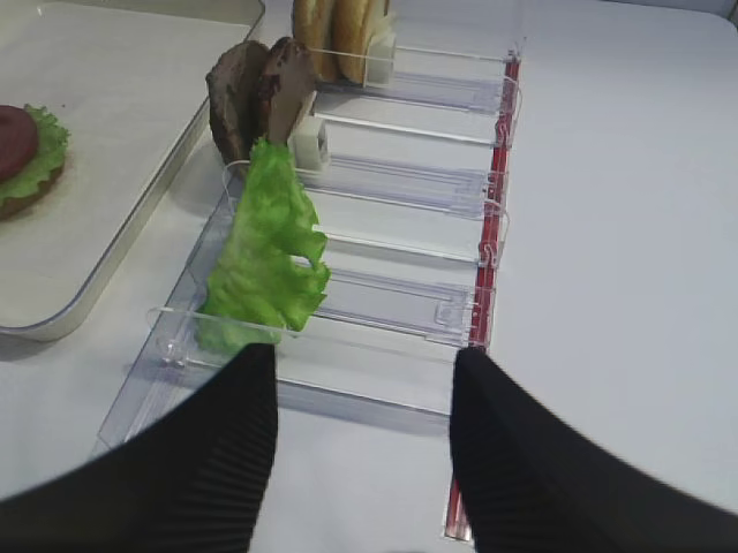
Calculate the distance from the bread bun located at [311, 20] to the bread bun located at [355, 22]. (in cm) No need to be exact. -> That's roughly 3 cm.
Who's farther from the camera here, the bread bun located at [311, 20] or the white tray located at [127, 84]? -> It would be the white tray.
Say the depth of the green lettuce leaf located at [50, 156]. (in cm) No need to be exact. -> 39 cm or so.
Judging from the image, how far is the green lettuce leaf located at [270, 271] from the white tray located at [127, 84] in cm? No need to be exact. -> My estimate is 28 cm.
